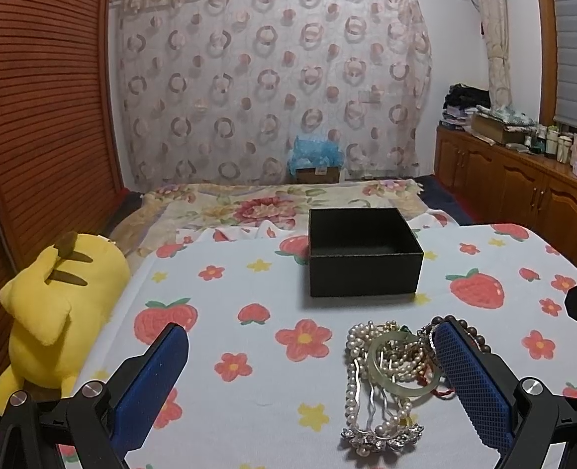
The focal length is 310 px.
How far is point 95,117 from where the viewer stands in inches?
39.33

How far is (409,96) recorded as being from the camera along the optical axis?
77.84 inches

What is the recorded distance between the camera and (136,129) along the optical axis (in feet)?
6.55

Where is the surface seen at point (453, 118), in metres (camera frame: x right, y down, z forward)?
(1.225, -0.885, 1.936)

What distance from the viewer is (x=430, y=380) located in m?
0.23

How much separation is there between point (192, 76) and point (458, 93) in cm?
192.8

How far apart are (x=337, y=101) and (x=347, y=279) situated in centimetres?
199.6

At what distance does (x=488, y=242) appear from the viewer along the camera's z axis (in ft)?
1.40

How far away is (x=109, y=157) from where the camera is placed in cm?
114.1

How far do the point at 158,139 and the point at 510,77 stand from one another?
2.65 m

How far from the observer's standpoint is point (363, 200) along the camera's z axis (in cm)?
134.6

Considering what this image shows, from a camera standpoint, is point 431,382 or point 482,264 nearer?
point 431,382

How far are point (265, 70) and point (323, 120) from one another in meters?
0.56

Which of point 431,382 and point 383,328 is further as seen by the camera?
point 383,328

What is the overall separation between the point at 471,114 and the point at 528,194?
0.80 metres

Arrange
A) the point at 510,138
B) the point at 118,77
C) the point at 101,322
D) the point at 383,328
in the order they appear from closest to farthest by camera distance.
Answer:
the point at 383,328 < the point at 101,322 < the point at 510,138 < the point at 118,77

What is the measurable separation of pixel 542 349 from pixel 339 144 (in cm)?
210.2

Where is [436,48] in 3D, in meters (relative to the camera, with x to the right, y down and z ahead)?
(1.103, -1.433, 1.823)

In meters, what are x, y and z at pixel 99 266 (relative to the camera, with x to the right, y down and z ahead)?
(-0.427, 0.070, 0.591)

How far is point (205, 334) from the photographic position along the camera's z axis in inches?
12.02

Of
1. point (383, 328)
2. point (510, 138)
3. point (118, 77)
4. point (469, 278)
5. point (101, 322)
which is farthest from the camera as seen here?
point (118, 77)

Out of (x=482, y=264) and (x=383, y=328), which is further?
(x=482, y=264)

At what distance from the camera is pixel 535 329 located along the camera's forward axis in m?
0.25
